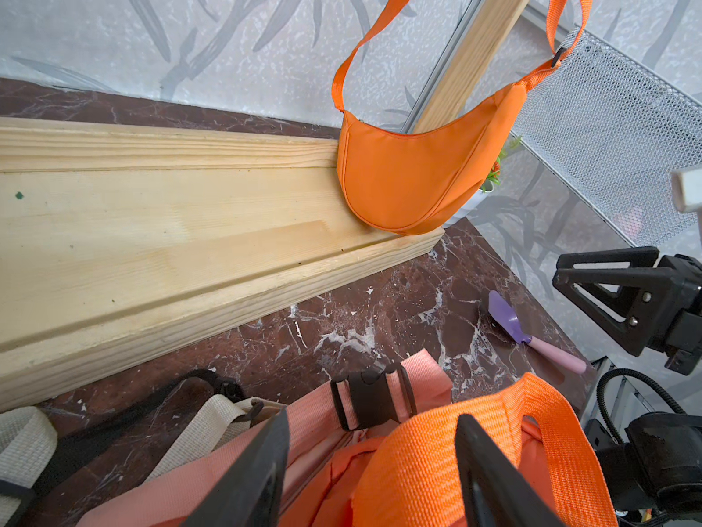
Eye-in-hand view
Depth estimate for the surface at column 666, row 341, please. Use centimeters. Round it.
approx. 21 centimeters
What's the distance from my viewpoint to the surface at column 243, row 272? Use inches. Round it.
approx. 14 inches
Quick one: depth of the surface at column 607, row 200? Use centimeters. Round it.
approx. 55 centimeters
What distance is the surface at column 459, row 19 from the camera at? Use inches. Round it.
approx. 27 inches
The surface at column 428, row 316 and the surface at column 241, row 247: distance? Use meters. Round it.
approx. 0.28 meters
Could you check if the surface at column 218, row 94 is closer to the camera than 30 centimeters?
no
